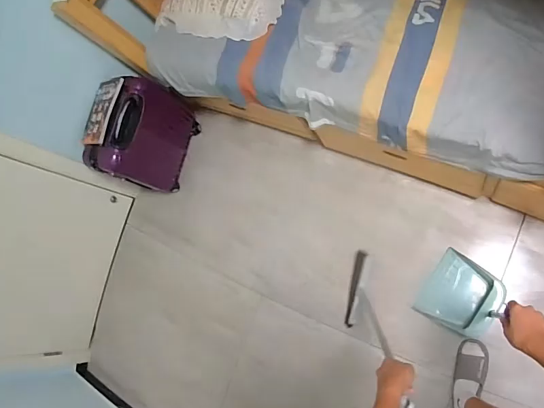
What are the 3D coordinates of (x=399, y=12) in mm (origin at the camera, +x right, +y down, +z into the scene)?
(357, -583, 1122)

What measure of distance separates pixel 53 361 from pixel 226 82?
4.831 feet

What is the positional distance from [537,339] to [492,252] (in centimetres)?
79.5

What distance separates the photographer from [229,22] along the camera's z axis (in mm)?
1329

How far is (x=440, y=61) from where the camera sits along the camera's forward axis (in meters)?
1.043

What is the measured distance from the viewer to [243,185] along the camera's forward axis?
163.8 centimetres

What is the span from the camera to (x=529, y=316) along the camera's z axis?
1.917 feet

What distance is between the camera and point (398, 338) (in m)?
1.309

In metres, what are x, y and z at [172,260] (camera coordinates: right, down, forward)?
(-0.428, 0.233, 1.741)

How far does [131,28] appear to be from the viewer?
4.584 ft

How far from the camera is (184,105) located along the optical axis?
1885mm

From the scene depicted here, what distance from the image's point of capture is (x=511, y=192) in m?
1.115

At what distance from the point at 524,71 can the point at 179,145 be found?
1407mm

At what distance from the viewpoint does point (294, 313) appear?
4.875 ft

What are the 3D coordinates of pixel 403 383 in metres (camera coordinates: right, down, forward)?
(0.211, 0.299, 0.624)
